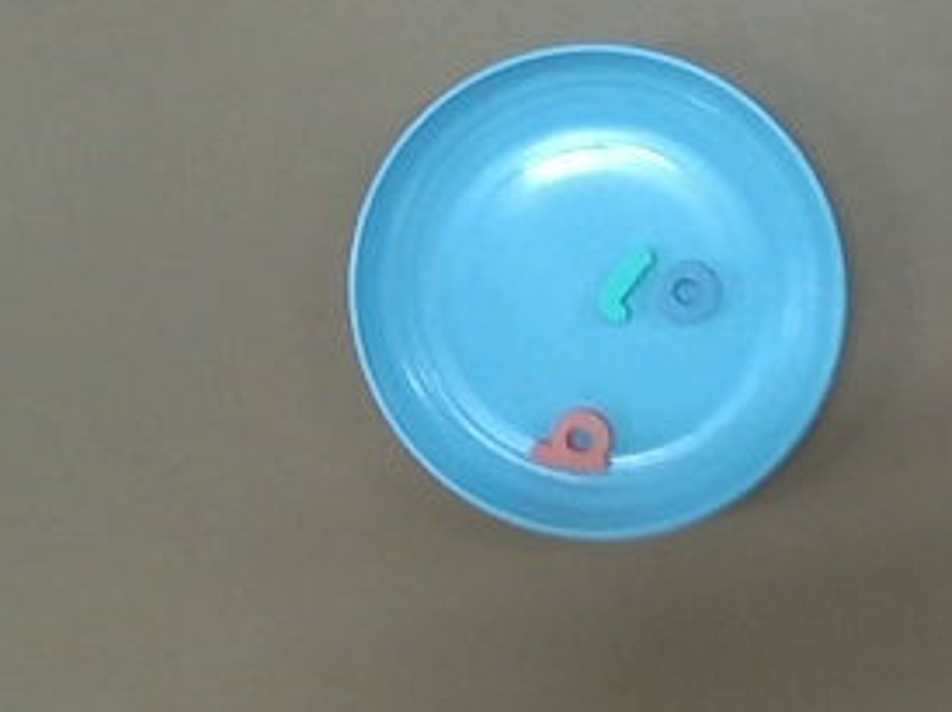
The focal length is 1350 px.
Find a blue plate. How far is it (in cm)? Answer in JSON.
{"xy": [592, 255], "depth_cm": 54.9}
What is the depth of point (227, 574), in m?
0.583
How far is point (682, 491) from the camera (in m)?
0.544
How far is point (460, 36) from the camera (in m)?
0.551
